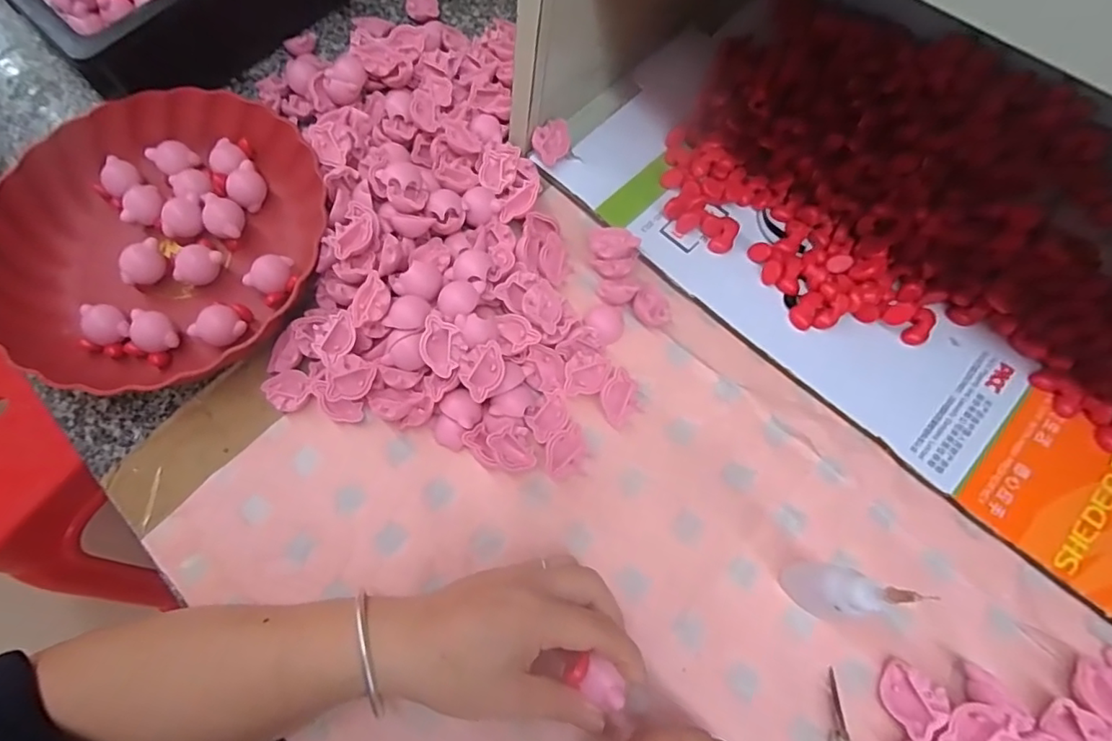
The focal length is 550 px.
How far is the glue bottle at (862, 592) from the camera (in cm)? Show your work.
Endpoints: (781, 569), (932, 600)
Real size ~ 8.0 cm
Size in pixels = sqrt((932 - 781)**2 + (600 - 569)**2) = 154 px
Distance from the camera = focal length * real size / size in pixels = 550 * 8.0 / 154 = 28.6 cm
